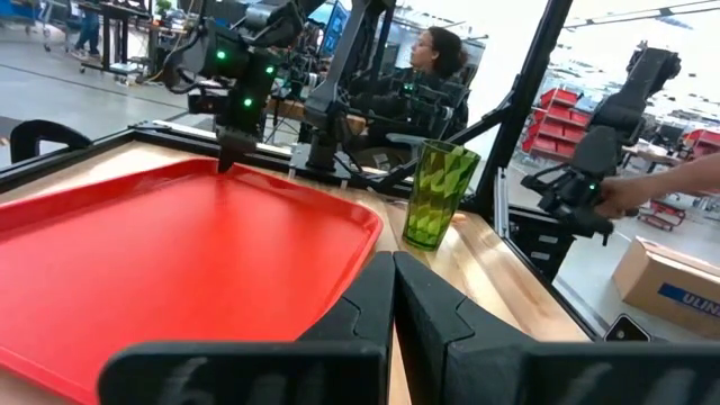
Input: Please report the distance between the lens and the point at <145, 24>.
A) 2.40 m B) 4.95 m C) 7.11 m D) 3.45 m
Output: B
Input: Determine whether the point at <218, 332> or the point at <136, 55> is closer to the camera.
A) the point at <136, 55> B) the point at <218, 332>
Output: B
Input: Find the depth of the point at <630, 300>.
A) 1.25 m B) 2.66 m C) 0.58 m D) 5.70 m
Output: B
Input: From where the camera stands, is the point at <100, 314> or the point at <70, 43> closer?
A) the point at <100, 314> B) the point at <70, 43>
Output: A
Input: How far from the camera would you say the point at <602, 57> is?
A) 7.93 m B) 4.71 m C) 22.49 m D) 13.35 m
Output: B
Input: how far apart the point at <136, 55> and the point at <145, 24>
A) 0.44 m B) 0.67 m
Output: A
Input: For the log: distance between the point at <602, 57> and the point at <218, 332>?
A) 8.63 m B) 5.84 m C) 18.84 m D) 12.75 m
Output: B
